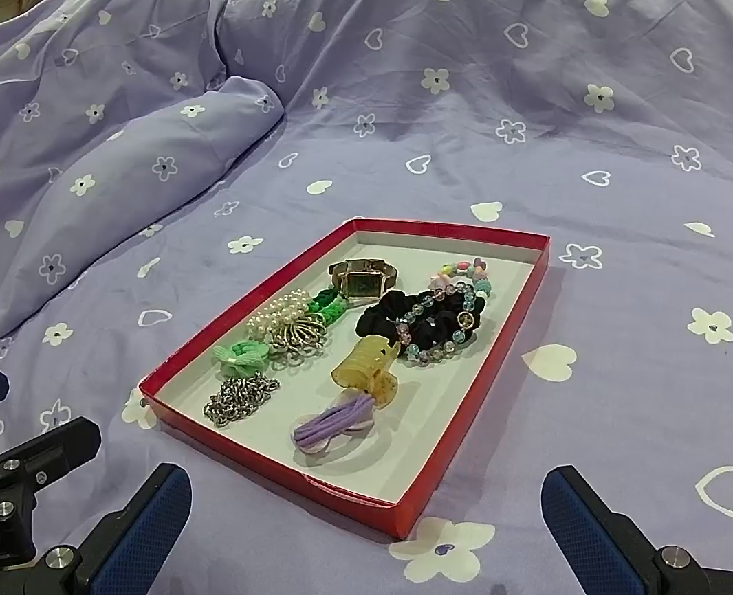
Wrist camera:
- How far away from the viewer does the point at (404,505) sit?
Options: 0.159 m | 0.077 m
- 0.159 m
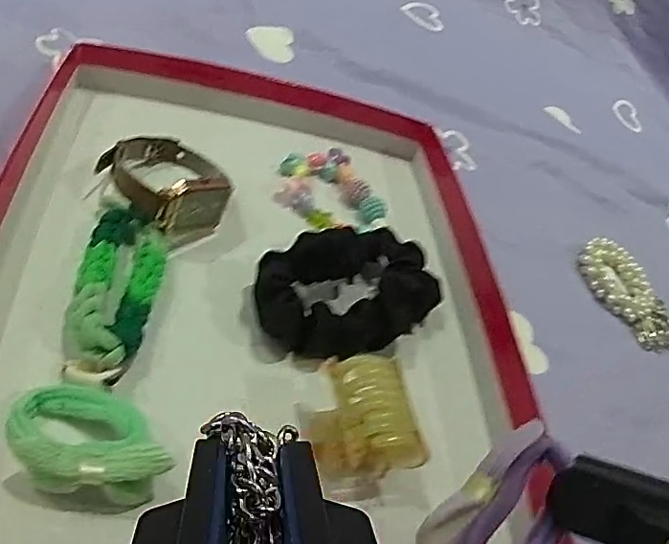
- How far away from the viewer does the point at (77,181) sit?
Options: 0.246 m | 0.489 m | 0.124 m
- 0.246 m
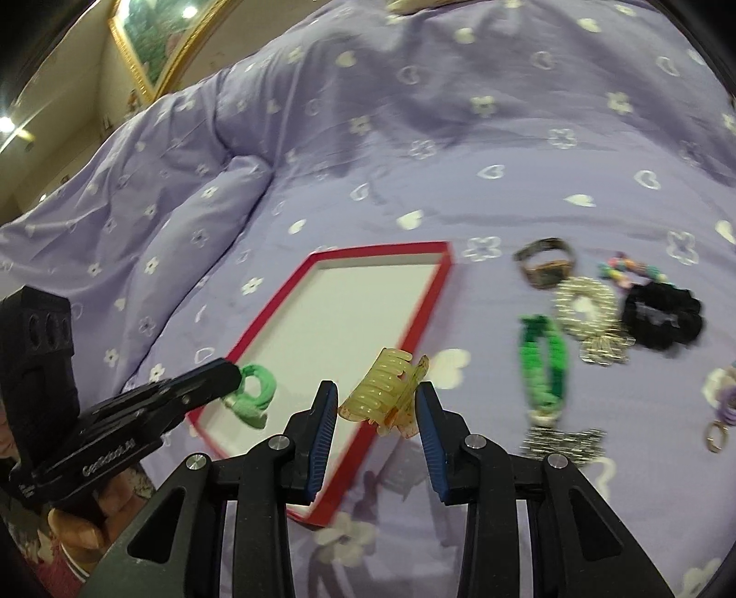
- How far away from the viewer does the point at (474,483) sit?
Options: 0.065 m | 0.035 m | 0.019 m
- 0.065 m
